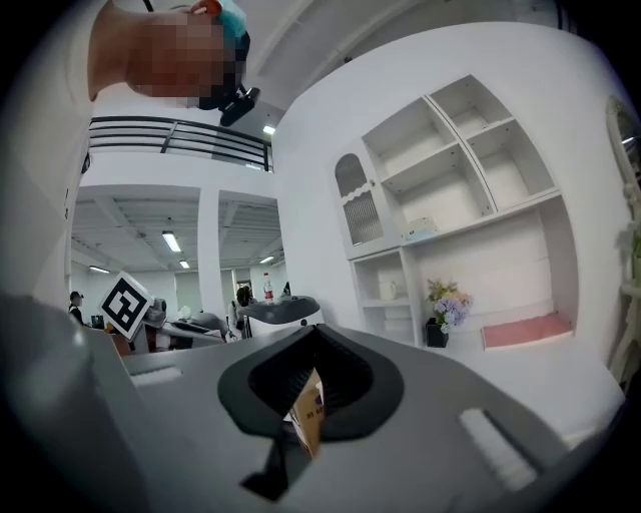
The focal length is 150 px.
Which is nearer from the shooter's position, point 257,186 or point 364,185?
point 364,185

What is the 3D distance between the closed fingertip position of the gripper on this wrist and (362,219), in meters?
0.724

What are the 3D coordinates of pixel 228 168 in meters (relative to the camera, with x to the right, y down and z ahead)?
(-1.158, -1.082, 1.617)

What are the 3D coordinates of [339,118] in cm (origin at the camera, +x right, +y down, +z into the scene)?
(17.4, -120.7, 108.5)

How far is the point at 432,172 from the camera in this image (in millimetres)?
606

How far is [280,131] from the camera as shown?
1948mm

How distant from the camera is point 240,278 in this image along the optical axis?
639.9 centimetres

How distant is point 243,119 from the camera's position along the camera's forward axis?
2.012 metres

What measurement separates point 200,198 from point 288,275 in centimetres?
135.4

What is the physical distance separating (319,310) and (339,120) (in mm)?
1637

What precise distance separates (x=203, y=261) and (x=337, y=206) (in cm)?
134.5

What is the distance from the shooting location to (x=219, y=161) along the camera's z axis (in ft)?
5.071

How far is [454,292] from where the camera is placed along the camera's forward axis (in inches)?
23.27

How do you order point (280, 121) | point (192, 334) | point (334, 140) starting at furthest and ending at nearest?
point (280, 121), point (334, 140), point (192, 334)

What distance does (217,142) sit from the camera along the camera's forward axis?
1.799 meters

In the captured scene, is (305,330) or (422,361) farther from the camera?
(305,330)

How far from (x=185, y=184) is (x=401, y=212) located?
2.026 metres

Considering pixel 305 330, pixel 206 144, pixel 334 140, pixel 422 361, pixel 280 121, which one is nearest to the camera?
pixel 422 361

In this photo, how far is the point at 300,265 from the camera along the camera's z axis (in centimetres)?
164.5

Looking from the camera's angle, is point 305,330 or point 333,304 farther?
point 333,304

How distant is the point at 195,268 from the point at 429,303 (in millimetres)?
6898

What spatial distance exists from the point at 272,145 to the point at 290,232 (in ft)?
5.463

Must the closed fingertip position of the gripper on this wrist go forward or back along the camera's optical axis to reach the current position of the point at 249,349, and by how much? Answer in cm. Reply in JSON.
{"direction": "back", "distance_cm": 3.7}

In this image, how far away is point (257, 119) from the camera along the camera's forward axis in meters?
2.171

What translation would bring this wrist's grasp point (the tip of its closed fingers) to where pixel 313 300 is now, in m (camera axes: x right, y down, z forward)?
(-0.038, 0.319, 1.071)

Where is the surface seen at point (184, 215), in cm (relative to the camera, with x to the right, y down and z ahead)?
(-230.7, -64.4, 204.7)

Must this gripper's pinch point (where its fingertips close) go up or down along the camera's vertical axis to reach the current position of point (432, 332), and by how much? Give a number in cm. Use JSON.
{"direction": "down", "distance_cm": 31.1}
